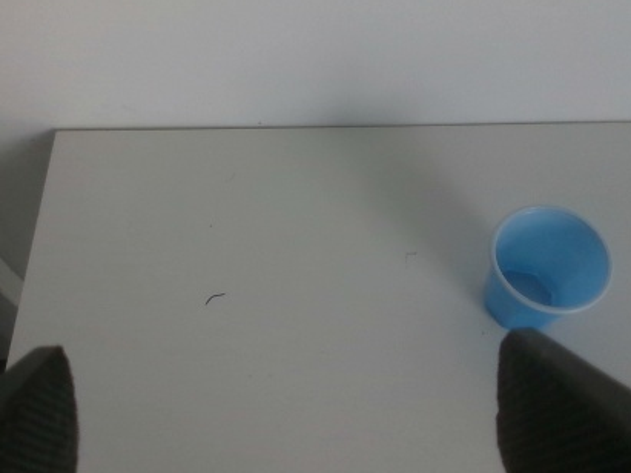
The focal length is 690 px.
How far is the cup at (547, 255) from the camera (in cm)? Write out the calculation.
Actual size ~ 7.3 cm
Opposite edges: (547, 206), (547, 323)
Size in the image = 323 - 206 = 117 px
Distance from the camera = focal length * actual size / size in the image = 690 * 7.3 / 117 = 43.1 cm
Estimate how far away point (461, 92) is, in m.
0.530
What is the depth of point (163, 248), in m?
0.532
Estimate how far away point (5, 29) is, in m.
0.474
